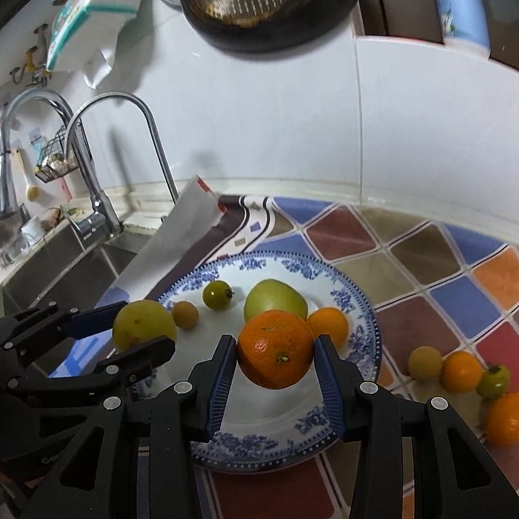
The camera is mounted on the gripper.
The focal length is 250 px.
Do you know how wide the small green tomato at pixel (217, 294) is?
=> around 28 mm
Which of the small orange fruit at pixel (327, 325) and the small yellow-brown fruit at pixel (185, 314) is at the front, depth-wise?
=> the small orange fruit
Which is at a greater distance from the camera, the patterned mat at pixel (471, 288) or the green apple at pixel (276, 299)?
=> the patterned mat
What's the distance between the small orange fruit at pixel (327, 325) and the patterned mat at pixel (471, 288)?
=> around 184 mm
